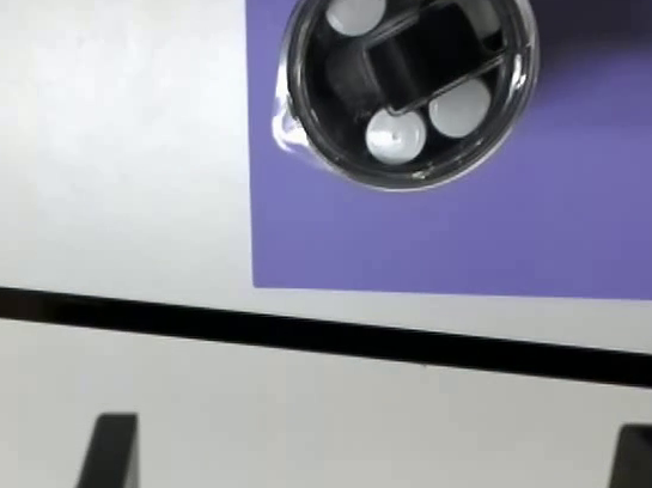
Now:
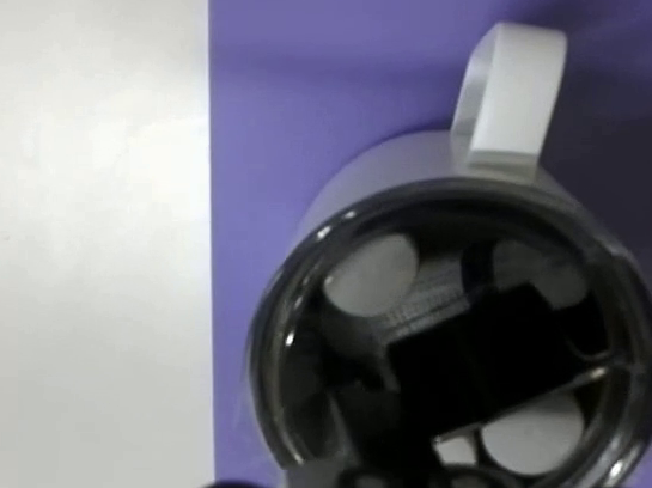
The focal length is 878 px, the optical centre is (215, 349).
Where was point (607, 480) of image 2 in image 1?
[504, 132]
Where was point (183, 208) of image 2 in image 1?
[225, 5]
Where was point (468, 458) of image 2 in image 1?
[420, 129]
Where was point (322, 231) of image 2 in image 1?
out of view
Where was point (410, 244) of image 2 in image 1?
out of view
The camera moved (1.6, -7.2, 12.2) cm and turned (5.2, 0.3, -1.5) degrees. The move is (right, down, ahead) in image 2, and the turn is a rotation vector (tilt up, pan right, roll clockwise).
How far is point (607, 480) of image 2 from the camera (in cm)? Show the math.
In image 1: (504, 132)
Lens distortion: small
Without the rotation = (504, 132) rotated by (-5.2, -0.3, 1.5) degrees = (498, 223)
Shift in y = 223 - 480 = -257 px
Pixels from centre = 223 - 349 = -126 px
Depth = (focal length * move down - pixels from centre * move ahead) / shift = (878 * (-7.2) - (-126) * 12.2) / (-257) = (-6321.6 - (-1537.2)) / (-257) = -4784.4 / (-257) = 18.6 cm
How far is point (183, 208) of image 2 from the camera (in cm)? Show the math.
In image 1: (225, 5)
Lens distortion: small
Without the rotation = (225, 5) rotated by (-5.2, -0.3, 1.5) degrees = (228, 94)
Shift in y = 94 - 208 = -114 px
Pixels from centre = 94 - 349 = -255 px
Depth = (focal length * move down - pixels from centre * move ahead) / shift = (878 * (-7.2) - (-255) * 12.2) / (-114) = (-6321.6 - (-3111)) / (-114) = -3210.6 / (-114) = 28.2 cm
